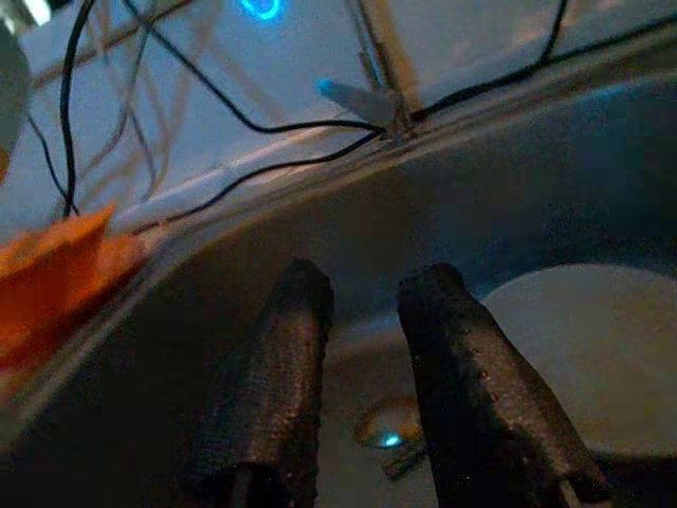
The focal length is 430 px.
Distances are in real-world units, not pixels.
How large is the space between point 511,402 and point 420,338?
0.024m

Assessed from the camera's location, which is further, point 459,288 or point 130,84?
point 130,84

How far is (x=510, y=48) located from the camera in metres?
0.399

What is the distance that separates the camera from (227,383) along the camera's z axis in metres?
0.064

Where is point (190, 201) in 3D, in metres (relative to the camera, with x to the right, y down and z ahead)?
(-0.171, -0.052, 0.496)

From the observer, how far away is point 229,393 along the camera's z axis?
0.062m

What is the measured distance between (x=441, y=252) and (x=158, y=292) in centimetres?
25.0

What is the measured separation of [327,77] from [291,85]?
0.038m

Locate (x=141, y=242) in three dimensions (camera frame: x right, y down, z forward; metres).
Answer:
(-0.200, -0.003, 0.431)

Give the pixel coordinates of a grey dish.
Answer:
(582, 349)

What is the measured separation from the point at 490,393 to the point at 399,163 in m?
0.324

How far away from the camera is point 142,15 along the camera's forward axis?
409 mm

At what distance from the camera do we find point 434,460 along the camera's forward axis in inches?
2.76

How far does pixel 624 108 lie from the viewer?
300 millimetres

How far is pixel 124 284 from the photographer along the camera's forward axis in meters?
0.365

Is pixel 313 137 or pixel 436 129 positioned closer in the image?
pixel 436 129

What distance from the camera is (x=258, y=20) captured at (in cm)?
41.1

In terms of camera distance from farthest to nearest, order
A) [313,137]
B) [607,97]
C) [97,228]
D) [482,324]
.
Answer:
[313,137]
[97,228]
[607,97]
[482,324]
